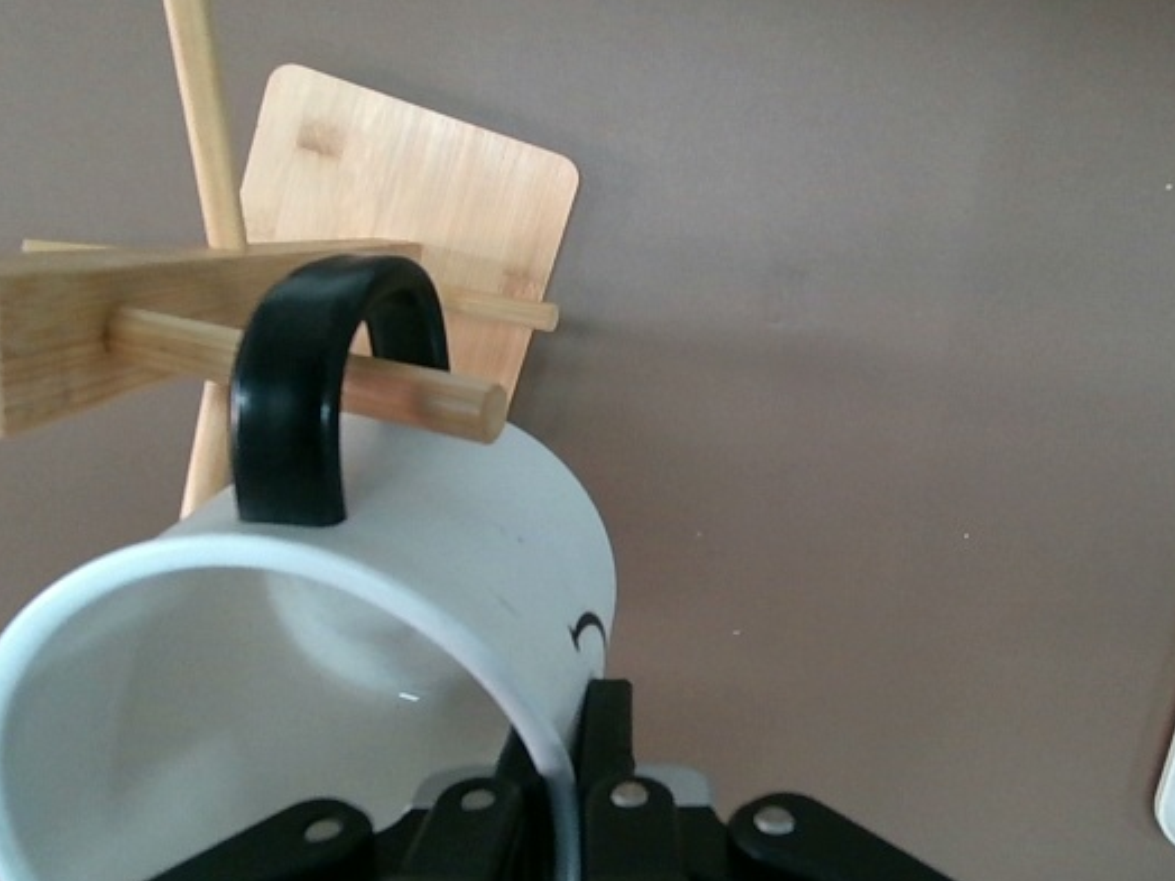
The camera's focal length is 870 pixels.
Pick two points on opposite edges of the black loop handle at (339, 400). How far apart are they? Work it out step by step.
True size: about 4.1 cm
Opposite edges: (339, 256), (339, 521)
Size in the image = 521 - 256 = 265 px
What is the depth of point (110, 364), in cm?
14.9
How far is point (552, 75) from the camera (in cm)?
43.8
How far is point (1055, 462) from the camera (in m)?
0.49
